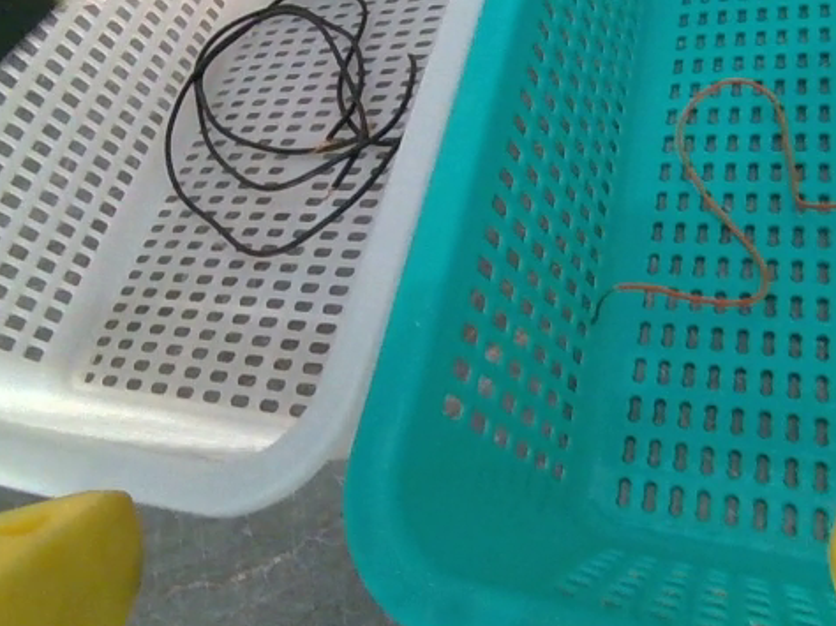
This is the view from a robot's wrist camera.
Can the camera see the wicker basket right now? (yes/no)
No
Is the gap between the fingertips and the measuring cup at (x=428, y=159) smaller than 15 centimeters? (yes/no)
I don't see any measuring cup in this image.
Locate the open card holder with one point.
This photo doesn't show any open card holder.
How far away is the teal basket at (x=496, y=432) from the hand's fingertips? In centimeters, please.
11.0 centimeters
